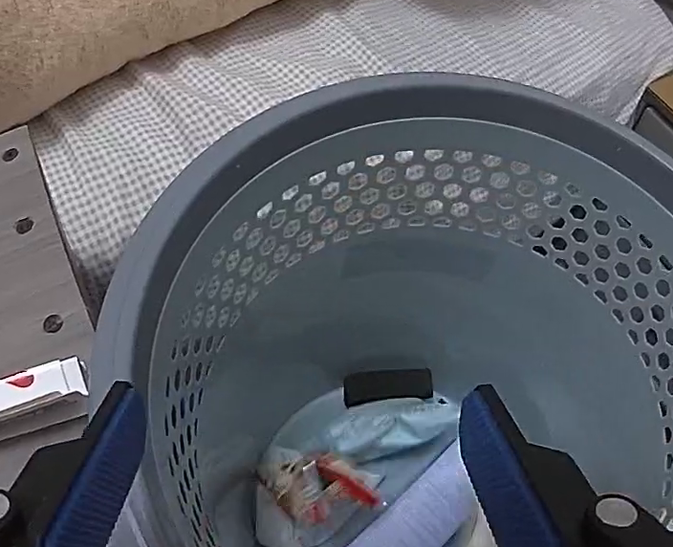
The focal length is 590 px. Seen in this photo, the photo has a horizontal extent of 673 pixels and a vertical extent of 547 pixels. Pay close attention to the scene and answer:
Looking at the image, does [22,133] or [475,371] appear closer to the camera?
[22,133]

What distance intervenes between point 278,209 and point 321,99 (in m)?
0.051

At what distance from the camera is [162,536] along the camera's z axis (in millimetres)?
136

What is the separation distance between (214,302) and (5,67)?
8.87 inches

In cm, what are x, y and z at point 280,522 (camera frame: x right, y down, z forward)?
(-3.5, 16.4, 36.0)

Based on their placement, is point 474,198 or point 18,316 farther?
point 474,198

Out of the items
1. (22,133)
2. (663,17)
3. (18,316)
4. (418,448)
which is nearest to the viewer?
(18,316)

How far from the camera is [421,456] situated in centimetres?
39.5

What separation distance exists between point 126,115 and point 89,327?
0.262 metres

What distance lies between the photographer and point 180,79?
0.437 metres

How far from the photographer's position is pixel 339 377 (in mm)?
418

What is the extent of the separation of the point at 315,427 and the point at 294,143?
23.6 centimetres

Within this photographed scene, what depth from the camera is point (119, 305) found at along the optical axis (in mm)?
171

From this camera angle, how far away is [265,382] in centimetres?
33.2

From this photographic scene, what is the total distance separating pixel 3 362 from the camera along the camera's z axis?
0.184 metres

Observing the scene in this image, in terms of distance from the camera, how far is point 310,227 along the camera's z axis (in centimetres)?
27.7

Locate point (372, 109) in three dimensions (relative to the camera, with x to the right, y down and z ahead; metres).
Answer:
(0.016, -0.069, 0.242)

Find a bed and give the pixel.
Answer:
(400, 63)
